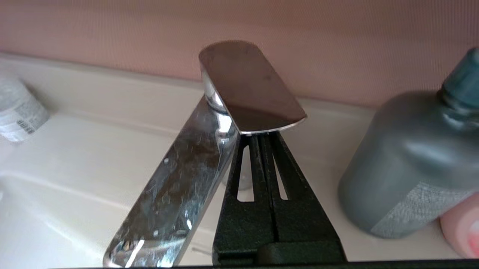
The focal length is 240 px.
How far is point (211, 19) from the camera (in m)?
0.215
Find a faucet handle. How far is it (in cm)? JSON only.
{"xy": [247, 92], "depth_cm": 12.7}
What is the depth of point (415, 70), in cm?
19.5
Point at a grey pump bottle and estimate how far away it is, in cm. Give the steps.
Position in the image: (411, 175)
Edge pixels: (391, 99), (457, 203)
Size in the image = sqrt((457 - 391)^2 + (203 - 99)^2) = 123 px
Real size ≈ 7.8 cm
Depth = focal length * real size / size in the image = 240 * 7.8 / 123 = 15.2 cm
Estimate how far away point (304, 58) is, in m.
0.216
